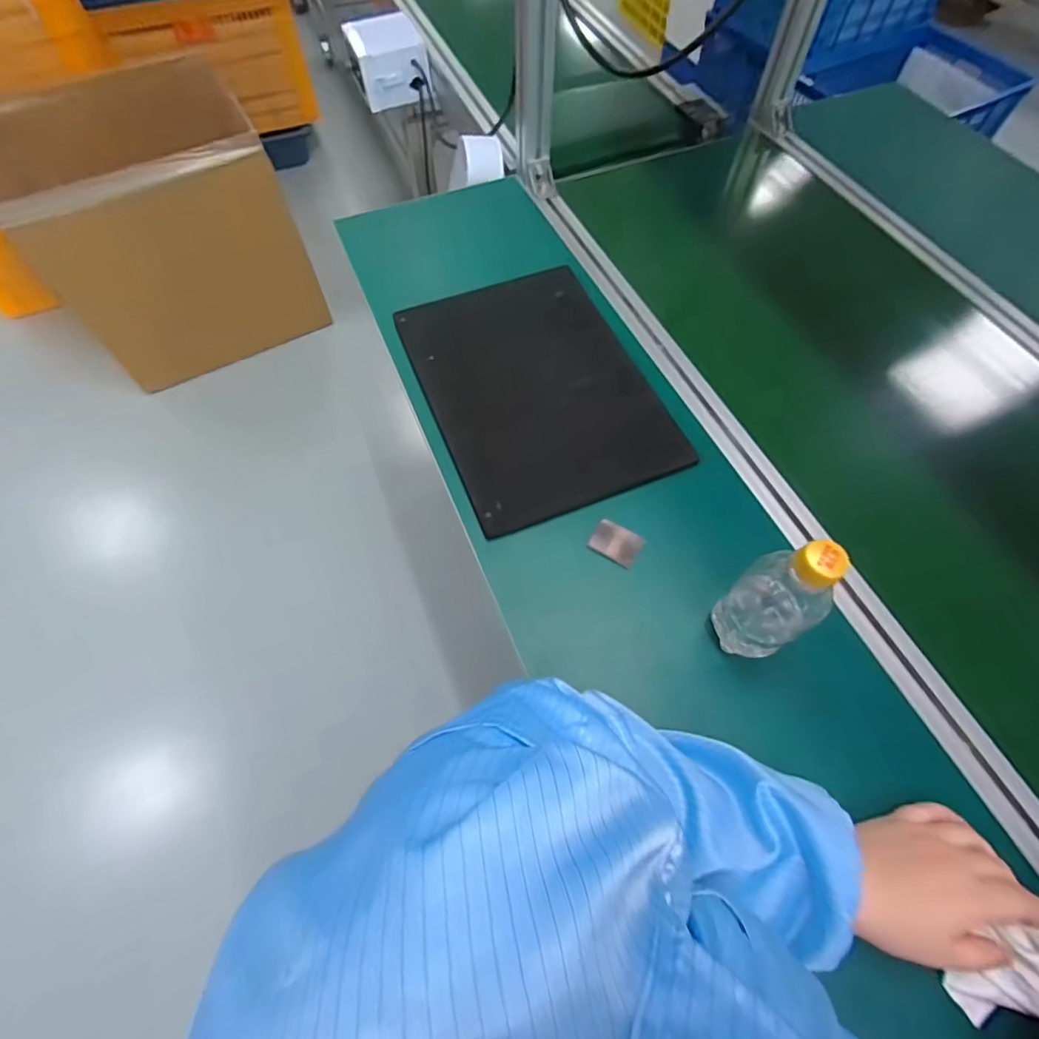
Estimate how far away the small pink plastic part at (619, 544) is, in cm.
52.7
